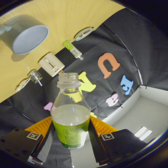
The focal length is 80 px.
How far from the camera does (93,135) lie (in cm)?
8.2

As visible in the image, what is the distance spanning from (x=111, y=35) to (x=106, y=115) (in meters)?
1.39

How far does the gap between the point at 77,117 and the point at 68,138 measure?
58 millimetres

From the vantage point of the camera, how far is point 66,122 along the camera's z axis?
0.287 feet

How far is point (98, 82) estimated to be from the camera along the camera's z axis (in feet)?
2.95

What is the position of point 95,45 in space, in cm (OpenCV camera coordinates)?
(14.9, -50.6, 74.5)

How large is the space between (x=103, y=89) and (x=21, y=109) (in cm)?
116.7

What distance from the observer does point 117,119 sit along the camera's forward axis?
4.683ft

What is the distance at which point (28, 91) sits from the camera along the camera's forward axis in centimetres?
69.8

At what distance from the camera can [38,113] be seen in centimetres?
80.8

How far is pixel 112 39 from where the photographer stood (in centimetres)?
76.9

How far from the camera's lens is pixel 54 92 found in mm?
794

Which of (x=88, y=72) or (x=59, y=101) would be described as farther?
(x=88, y=72)

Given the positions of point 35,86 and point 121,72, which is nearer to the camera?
point 35,86

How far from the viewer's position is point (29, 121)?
2.292 feet

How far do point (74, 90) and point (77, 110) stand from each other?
0.03 m

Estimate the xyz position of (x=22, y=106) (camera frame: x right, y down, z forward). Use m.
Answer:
(-0.807, 0.346, 0.708)

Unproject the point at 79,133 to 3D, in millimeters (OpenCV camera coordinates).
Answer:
(-3, 92, 95)

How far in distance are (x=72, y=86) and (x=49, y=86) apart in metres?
0.75

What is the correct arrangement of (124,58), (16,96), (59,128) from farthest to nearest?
(124,58) > (16,96) > (59,128)

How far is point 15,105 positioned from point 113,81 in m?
1.40

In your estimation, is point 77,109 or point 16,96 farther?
point 16,96

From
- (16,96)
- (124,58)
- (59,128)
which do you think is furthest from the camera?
(124,58)
